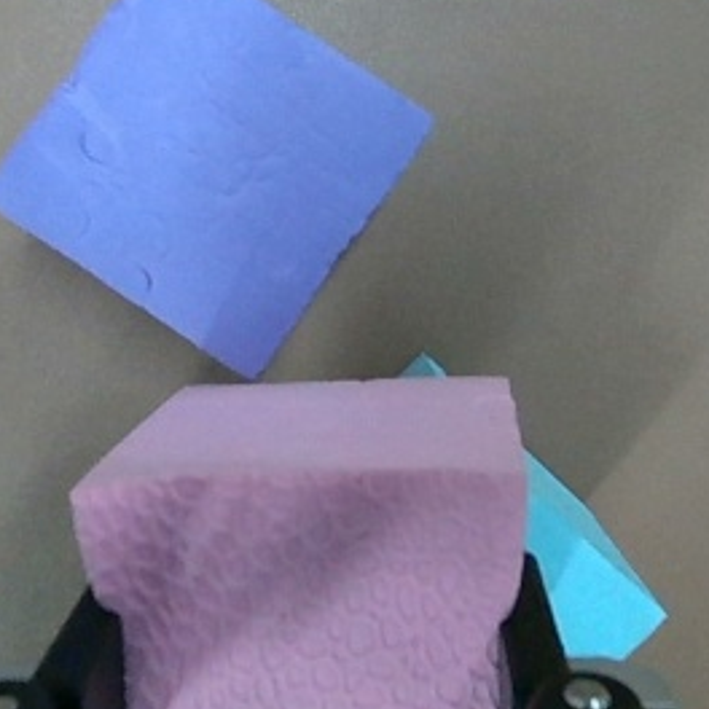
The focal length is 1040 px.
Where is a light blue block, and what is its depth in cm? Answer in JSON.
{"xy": [605, 605], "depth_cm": 20.4}
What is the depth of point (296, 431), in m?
0.157
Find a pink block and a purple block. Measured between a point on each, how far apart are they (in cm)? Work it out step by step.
Pink block: pixel (302, 546), depth ≈ 13.6 cm
Purple block: pixel (210, 157), depth ≈ 18.7 cm
Gap across the image ≈ 5.8 cm
Depth gap = 18.7 - 13.6 = 5.1 cm
Distance = √(gap across the image² + depth gap²) = √(5.8² + 5.1²) = 7.7 cm
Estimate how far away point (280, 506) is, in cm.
13.6
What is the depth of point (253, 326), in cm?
19.1
